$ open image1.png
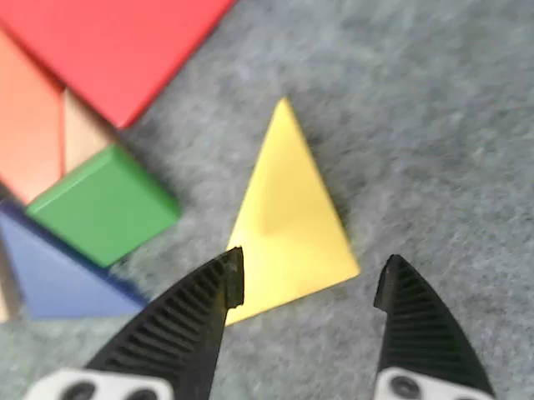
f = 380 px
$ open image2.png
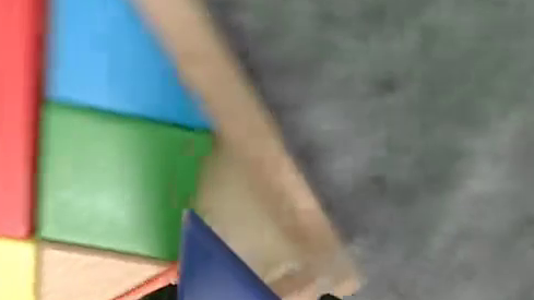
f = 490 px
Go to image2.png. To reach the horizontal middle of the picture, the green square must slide right.
